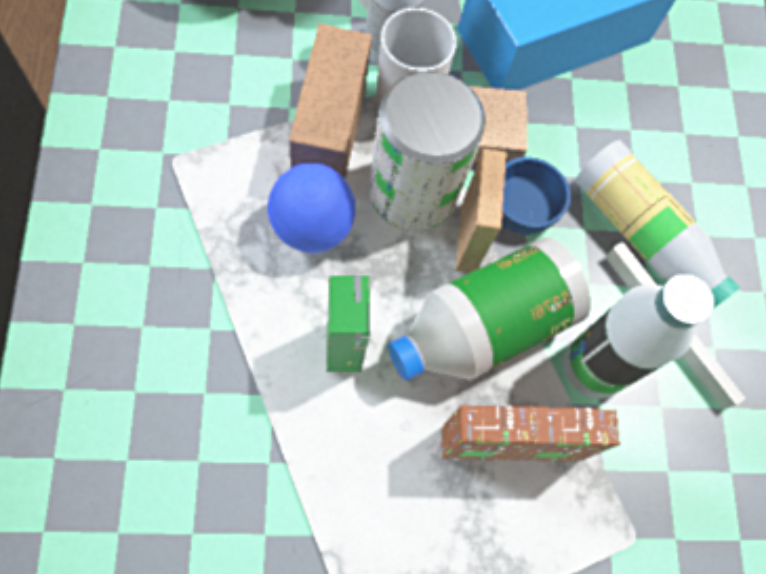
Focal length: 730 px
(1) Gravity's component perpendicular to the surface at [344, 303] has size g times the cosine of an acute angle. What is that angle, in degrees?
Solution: 0
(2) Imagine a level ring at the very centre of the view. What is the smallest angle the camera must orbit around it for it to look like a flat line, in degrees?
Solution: 68
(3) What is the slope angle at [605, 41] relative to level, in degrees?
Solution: 90
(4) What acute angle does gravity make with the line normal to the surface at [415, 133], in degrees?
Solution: 0
